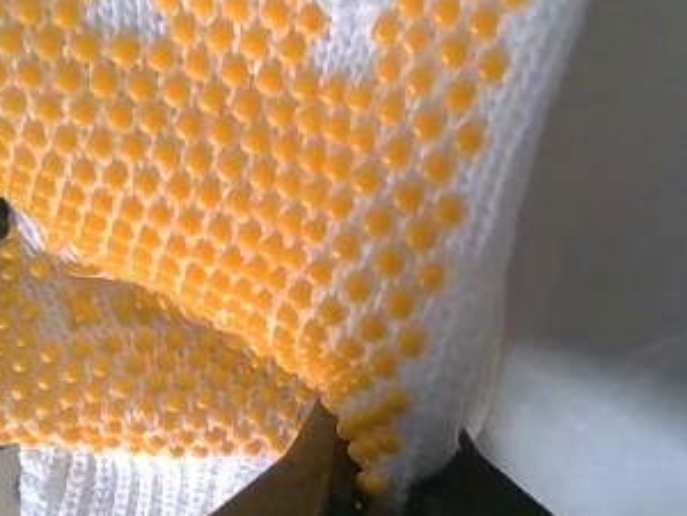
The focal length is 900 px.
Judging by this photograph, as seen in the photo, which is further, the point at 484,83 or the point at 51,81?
the point at 51,81

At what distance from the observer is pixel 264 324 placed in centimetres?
11.6

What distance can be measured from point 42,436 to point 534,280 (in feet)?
0.27

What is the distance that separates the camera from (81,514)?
6.05 inches

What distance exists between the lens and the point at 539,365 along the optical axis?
13.8 centimetres

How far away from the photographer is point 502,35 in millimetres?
87

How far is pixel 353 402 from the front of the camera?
0.348ft

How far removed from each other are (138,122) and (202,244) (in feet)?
0.05

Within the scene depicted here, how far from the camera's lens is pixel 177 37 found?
0.10 metres

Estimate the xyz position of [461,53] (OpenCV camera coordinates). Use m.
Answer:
(0.012, -0.020, 0.089)

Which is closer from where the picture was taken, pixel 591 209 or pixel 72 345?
pixel 591 209

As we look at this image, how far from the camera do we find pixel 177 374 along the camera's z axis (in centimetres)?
14.3

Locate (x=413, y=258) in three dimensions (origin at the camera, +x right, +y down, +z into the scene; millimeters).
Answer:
(8, 0, 98)

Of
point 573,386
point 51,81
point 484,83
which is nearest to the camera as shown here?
point 484,83

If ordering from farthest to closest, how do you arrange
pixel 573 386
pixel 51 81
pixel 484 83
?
pixel 573 386
pixel 51 81
pixel 484 83

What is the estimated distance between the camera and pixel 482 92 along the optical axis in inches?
3.52

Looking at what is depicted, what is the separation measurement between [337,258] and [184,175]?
22 mm

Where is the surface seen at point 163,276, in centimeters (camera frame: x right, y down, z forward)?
(-2.3, 0.2, 11.9)

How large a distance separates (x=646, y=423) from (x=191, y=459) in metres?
0.07

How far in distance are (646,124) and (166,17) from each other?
57 mm

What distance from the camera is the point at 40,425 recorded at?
0.14 metres

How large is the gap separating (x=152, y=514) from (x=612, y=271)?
0.09 metres
